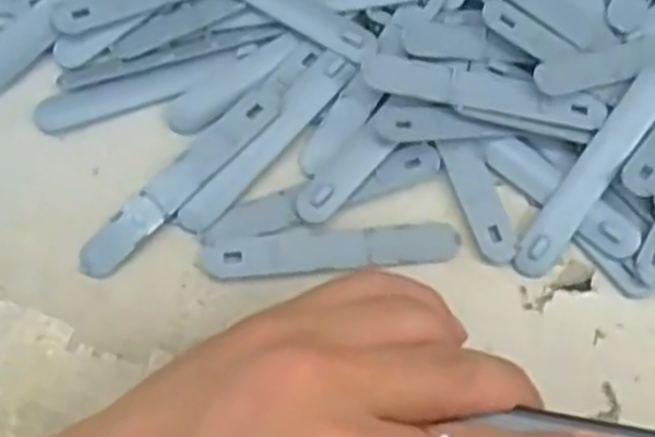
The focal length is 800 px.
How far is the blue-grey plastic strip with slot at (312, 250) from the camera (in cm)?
30.0
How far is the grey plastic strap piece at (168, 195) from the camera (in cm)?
30.2
